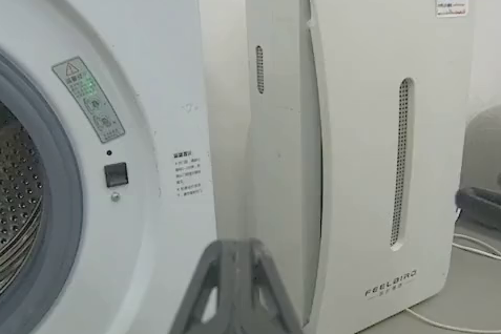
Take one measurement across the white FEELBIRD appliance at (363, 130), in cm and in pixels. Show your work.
Actual span ≈ 40.6 cm
Edges: (249, 130), (463, 130)
Span in pixels = 463 − 249 = 214 px
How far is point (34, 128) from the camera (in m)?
0.443
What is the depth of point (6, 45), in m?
0.416
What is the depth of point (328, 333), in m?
0.996
